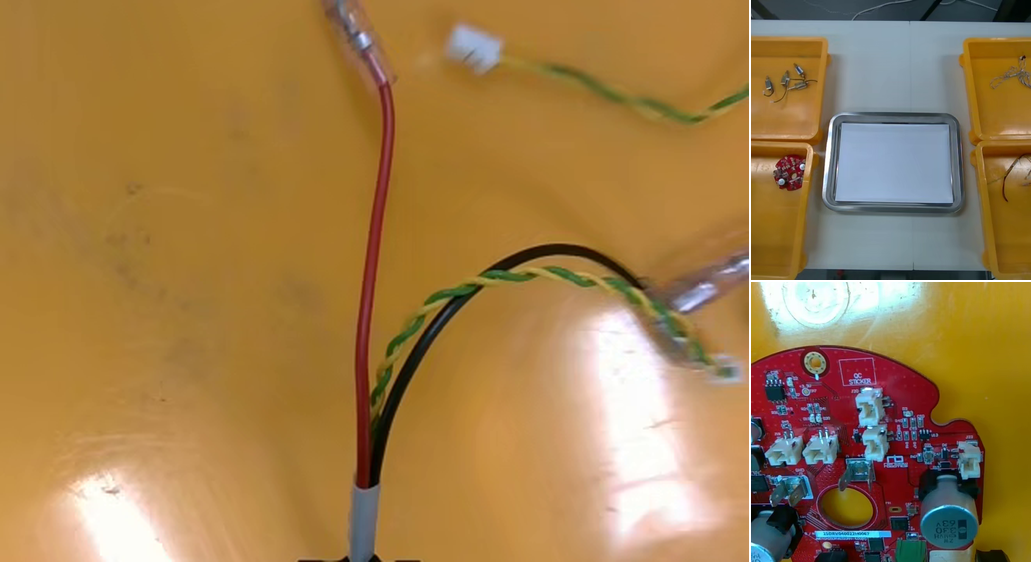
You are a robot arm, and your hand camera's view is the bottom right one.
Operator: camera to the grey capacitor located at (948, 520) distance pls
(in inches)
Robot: 2.9 inches
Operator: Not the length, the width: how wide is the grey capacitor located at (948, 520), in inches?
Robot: 0.6 inches
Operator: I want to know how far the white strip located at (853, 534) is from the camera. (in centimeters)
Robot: 10.1 centimeters
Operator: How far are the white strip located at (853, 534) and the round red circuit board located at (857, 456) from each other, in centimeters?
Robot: 3.4 centimeters
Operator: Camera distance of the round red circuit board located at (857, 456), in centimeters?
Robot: 8.6 centimeters
